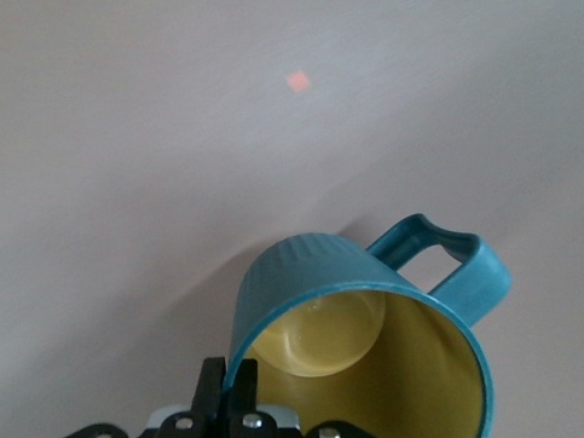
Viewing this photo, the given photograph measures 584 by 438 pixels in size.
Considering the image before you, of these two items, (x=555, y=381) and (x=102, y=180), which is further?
(x=555, y=381)

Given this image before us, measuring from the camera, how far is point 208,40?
0.270 meters

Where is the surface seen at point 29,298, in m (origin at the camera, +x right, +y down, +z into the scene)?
(-0.161, 0.049, 0.276)

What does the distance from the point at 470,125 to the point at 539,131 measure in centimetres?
4.5

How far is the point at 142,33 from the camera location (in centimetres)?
26.6

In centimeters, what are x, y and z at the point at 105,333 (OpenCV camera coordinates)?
(-11.6, 7.1, 28.3)

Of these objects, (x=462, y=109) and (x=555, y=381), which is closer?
(x=462, y=109)

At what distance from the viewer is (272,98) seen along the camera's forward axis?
278 millimetres

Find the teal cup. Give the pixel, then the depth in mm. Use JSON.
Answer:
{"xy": [366, 345], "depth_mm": 232}

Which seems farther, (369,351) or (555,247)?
(555,247)

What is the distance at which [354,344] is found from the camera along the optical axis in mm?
232

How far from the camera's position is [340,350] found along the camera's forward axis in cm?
23.1

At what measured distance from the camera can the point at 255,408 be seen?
0.131 metres

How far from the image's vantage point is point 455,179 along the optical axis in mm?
297

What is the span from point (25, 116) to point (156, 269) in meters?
0.119

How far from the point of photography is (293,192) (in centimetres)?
28.6

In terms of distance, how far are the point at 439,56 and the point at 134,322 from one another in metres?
0.247

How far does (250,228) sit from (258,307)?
139 mm
